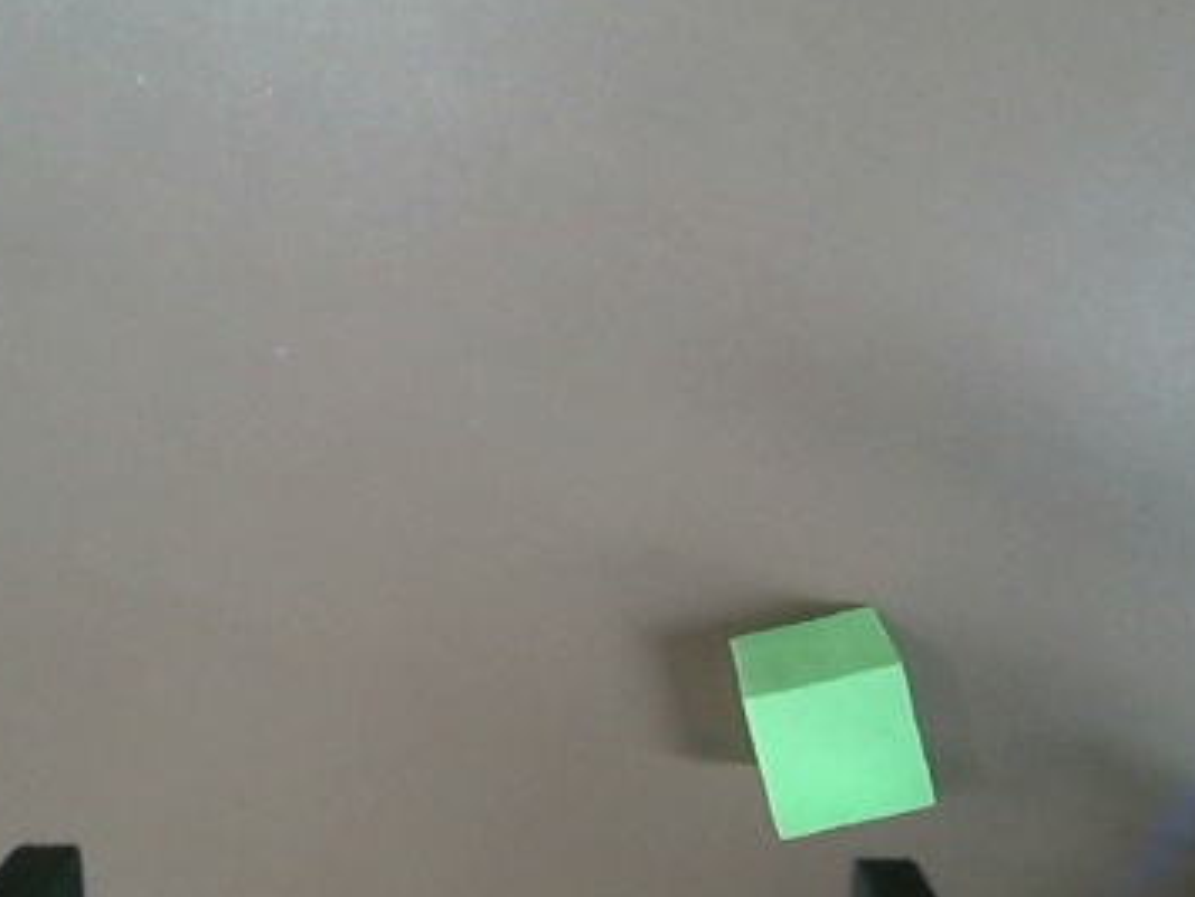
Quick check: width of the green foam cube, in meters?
Probably around 0.062 m.

